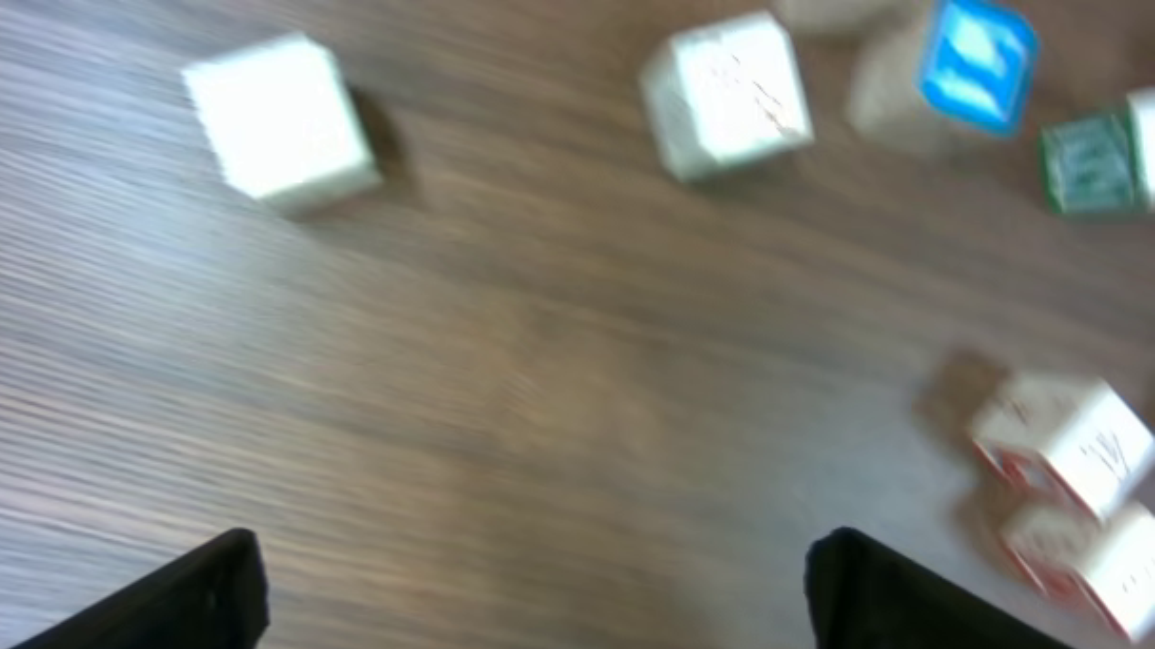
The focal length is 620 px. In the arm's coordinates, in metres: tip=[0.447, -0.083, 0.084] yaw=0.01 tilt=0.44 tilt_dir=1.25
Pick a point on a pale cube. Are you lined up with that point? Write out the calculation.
Pale cube: pixel (269, 94)
Spot straight below the gripper: (498, 441)
Error right in the picture ~ -0.057 m
Error up in the picture ~ 0.090 m
Picture right, in the arm's axes = (cos(yaw), sin(yaw)) = (cos(0.01), sin(0.01)) = (1.000, 0.010)
Picture up, in the arm's axes = (-sin(yaw), cos(yaw)) = (-0.010, 1.000)
Move = error right * picture right + error up * picture up = -0.057 * (1.000, 0.010) + 0.090 * (-0.010, 1.000) = (-0.058, 0.089) m
New position = tip + move = (0.447, -0.083) + (-0.058, 0.089) = (0.389, 0.006) m
Length of the move = sqrt((-0.058)**2 + 0.089**2) = 0.106 m
Lined up (within 0.02 m)? 0.106 >= 0.02, so no
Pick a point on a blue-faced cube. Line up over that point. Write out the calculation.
Blue-faced cube: pixel (946, 67)
Spot straight below the gripper: (498, 441)
Error right in the picture ~ 0.121 m
Error up in the picture ~ 0.108 m
Picture right, in the arm's axes = (cos(yaw), sin(yaw)) = (cos(0.01), sin(0.01)) = (1.000, 0.010)
Picture up, in the arm's axes = (-sin(yaw), cos(yaw)) = (-0.010, 1.000)
Move = error right * picture right + error up * picture up = 0.121 * (1.000, 0.010) + 0.108 * (-0.010, 1.000) = (0.120, 0.109) m
New position = tip + move = (0.447, -0.083) + (0.120, 0.109) = (0.567, 0.026) m
Length of the move = sqrt(0.120**2 + 0.109**2) = 0.162 m
Lined up before moving (within 0.02 m)? 0.162 >= 0.02, so no
